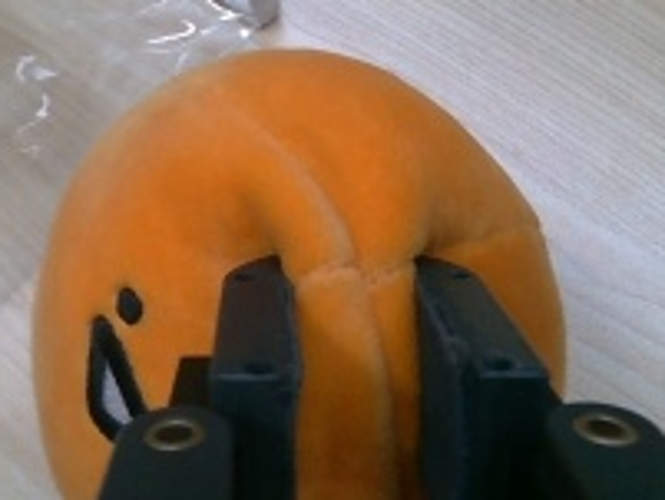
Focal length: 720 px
Query: Report the depth difference of the spot at (650, 24) with respect to the orange plush toy seen at (296, 246).
Result: The extra depth of the spot at (650, 24) over the orange plush toy seen at (296, 246) is 15.9 centimeters.
Query: Report the depth difference of the spot at (38, 61) with respect to the spot at (319, 372).
Result: The extra depth of the spot at (38, 61) over the spot at (319, 372) is 16.6 centimeters.
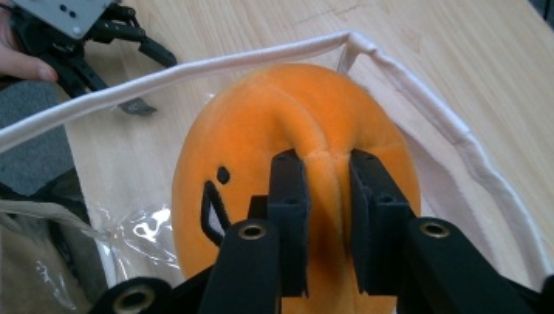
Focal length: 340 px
Query: Report the depth difference of the spot at (395, 30) with respect to the orange plush toy seen at (243, 135).
Result: The extra depth of the spot at (395, 30) over the orange plush toy seen at (243, 135) is 29.3 centimeters.
Query: Report the depth difference of the spot at (547, 19) with respect to the spot at (348, 297).
Result: The extra depth of the spot at (547, 19) over the spot at (348, 297) is 112.5 centimeters.
